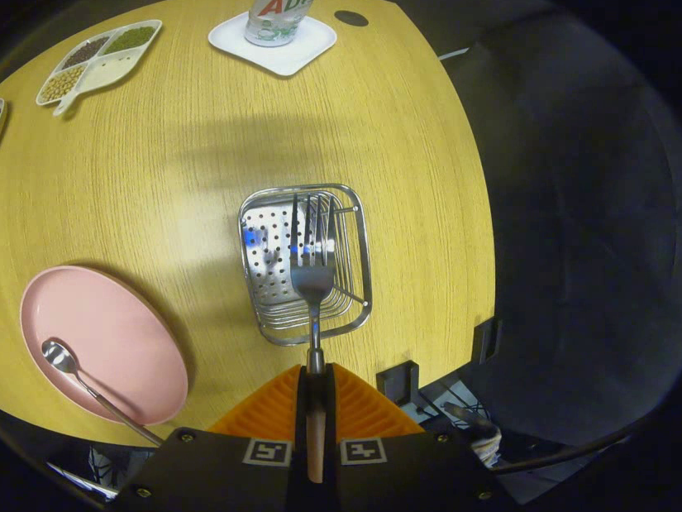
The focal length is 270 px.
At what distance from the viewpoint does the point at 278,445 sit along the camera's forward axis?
0.205 feet

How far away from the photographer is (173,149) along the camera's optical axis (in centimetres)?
19.7

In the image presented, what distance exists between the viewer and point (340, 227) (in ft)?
0.88

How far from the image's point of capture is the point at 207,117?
206 millimetres

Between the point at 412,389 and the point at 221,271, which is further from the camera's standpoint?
the point at 412,389

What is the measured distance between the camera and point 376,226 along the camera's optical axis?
0.29 metres

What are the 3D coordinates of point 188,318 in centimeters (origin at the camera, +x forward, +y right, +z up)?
(21.7, -14.4, -6.9)

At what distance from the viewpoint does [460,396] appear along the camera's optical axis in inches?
58.59

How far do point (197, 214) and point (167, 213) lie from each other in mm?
31

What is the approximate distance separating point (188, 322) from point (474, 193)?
40.5 centimetres

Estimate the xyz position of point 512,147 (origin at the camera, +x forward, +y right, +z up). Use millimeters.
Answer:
(427, 366, 258)

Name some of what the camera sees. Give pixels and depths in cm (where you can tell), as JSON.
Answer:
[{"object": "table", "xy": [215, 136], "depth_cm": 21.2}, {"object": "wire cutlery holder", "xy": [355, 240]}, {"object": "steel fork", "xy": [312, 273], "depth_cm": 14.2}, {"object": "pink plate", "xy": [116, 335], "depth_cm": 17.5}, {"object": "white square coaster", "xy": [273, 45]}, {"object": "steel spoon", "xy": [74, 368]}]

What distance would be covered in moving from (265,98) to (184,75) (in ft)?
0.35

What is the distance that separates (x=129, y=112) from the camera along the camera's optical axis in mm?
166

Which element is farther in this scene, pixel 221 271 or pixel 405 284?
pixel 405 284

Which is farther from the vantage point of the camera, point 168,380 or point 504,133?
point 504,133

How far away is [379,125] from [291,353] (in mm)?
312

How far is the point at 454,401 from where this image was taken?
1488 mm
